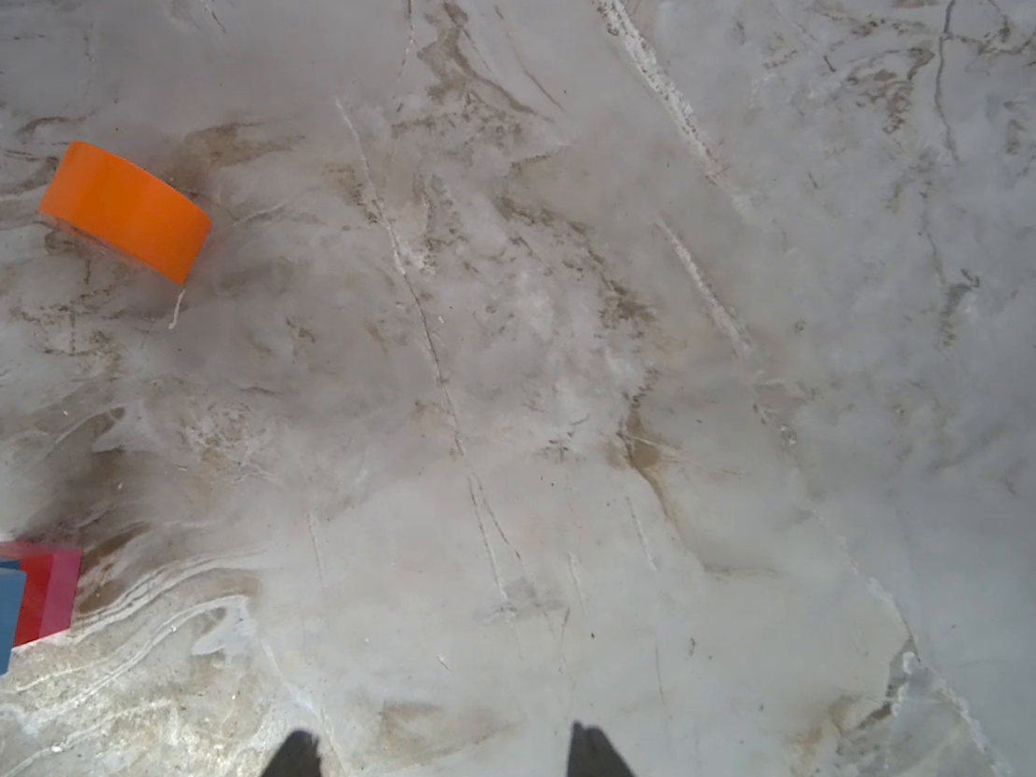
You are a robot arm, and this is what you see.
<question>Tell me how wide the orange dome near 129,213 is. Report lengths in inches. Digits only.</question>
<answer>1.3</answer>
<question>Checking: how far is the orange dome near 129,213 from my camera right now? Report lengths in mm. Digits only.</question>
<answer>257</answer>
